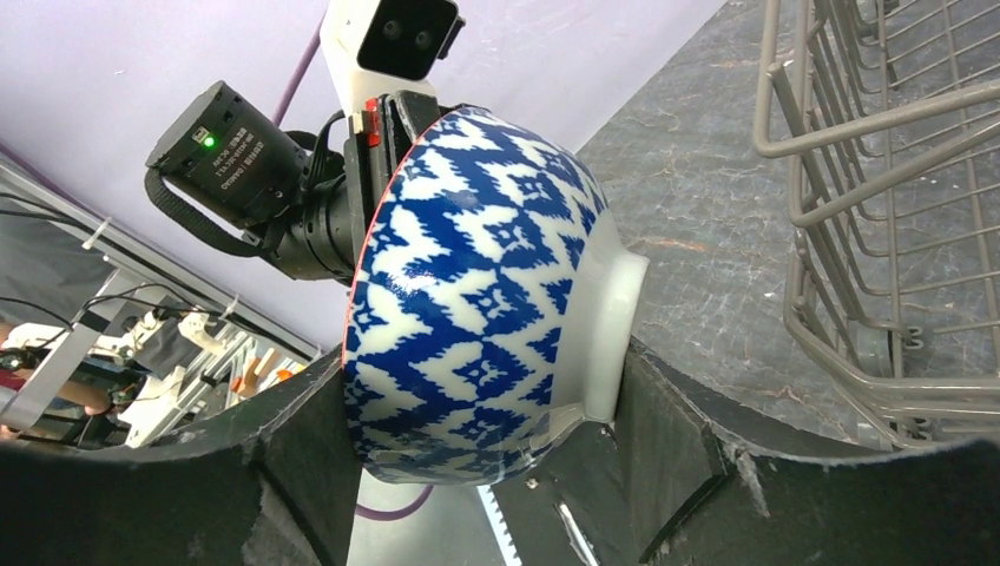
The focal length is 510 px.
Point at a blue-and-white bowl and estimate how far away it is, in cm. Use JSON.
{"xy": [498, 280], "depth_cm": 10.7}
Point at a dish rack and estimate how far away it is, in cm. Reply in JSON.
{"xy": [880, 89], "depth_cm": 42.8}
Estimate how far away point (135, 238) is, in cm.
62.1
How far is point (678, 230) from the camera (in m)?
0.49
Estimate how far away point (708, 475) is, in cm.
7.4
